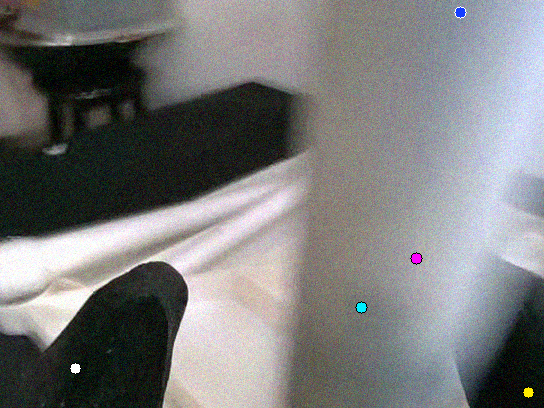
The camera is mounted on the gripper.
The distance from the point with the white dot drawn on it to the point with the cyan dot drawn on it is 1.6 in.
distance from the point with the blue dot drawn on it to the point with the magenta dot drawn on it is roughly 1.3 in
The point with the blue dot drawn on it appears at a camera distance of 2.4 in.
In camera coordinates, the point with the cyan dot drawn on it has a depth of 2.7 in.
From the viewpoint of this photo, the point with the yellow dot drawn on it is 2.7 in away.
